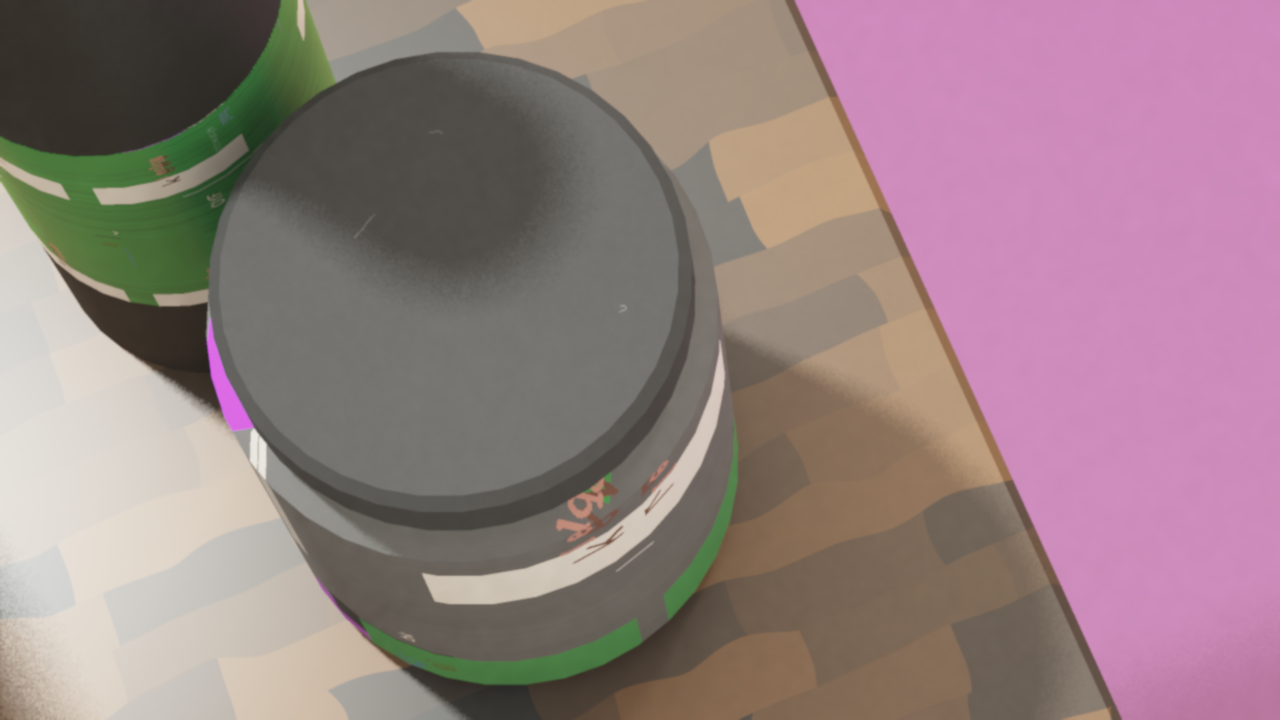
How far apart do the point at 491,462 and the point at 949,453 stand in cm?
13.8

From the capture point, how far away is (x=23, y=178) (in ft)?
2.059

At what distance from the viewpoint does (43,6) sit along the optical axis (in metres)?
0.567

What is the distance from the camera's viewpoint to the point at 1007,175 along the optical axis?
149.7cm

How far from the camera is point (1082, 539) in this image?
1.452 meters

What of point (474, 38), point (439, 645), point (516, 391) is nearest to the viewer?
point (516, 391)

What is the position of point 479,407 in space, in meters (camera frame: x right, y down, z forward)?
(-0.025, 0.007, 0.592)

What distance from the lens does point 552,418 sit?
591 mm

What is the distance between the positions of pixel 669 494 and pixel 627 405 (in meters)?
0.039

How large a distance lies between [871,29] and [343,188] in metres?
0.930

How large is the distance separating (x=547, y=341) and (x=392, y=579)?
55 millimetres

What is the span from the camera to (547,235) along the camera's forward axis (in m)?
0.600

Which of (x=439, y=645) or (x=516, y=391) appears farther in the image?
(x=439, y=645)

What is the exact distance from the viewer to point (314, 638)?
700 millimetres

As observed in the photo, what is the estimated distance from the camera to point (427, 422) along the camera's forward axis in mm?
592

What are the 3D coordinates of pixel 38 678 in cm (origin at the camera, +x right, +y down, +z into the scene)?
(-10.9, 5.8, 70.1)

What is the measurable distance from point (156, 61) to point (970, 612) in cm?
19.5

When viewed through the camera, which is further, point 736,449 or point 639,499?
point 736,449

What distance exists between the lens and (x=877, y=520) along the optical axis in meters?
0.700

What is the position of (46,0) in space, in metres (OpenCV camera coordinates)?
(-0.087, -0.053, 0.566)

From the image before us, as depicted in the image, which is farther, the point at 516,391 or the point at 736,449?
the point at 736,449

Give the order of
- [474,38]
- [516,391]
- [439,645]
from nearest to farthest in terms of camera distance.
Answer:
1. [516,391]
2. [439,645]
3. [474,38]

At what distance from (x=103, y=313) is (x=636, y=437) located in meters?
0.140
